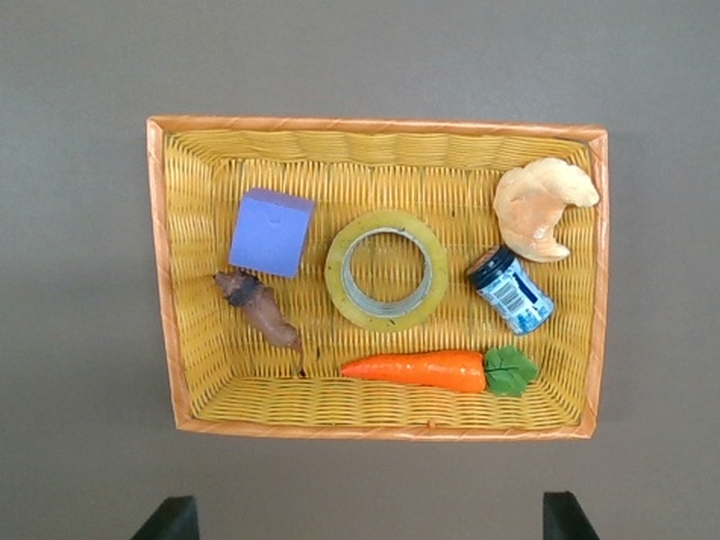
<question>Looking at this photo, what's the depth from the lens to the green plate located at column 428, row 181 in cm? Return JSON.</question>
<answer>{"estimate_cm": null}</answer>
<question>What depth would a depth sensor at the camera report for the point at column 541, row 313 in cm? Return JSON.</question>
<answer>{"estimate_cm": 53.2}</answer>
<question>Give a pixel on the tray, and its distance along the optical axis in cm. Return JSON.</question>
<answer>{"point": [378, 126], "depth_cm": 49.6}</answer>
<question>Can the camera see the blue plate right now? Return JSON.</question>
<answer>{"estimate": false}</answer>
